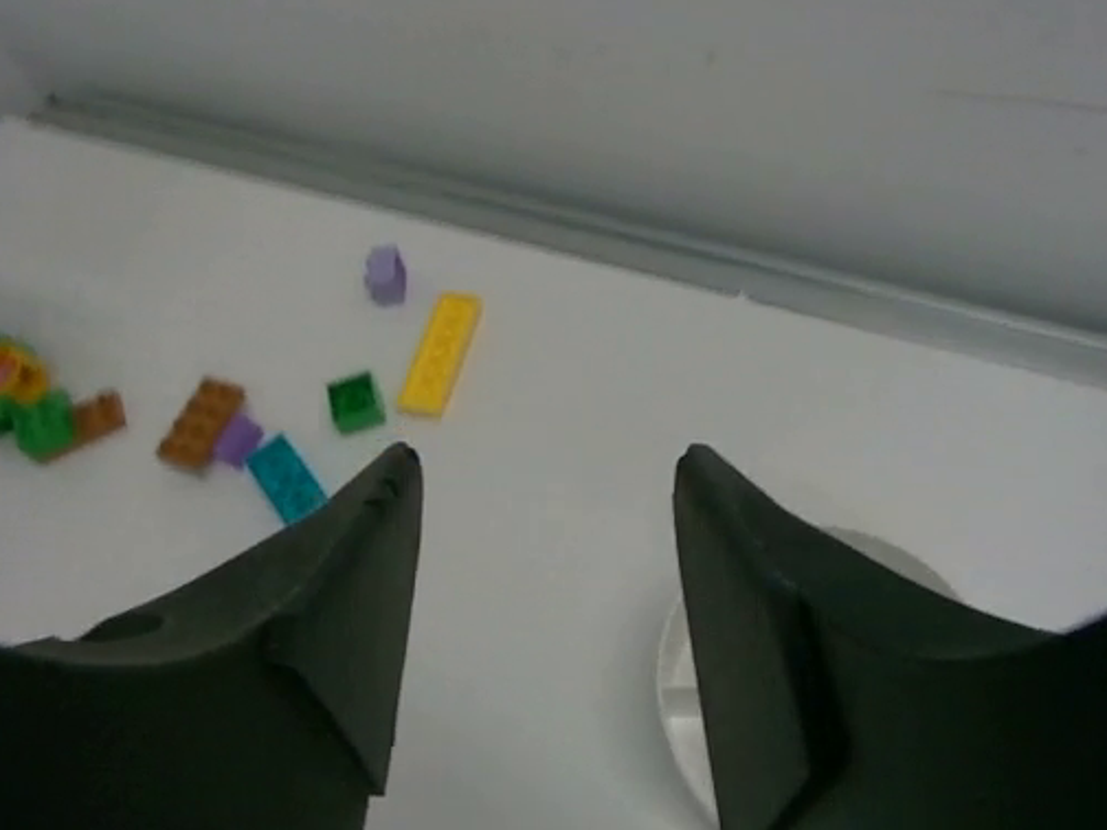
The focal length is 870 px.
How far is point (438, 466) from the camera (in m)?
0.559
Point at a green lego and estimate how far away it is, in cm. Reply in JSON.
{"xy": [354, 396], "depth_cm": 58.0}
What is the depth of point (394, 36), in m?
0.630
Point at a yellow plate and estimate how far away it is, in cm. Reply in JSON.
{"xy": [442, 352], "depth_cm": 59.9}
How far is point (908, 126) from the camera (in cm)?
51.1
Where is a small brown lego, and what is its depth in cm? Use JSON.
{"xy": [187, 446], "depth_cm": 56.1}
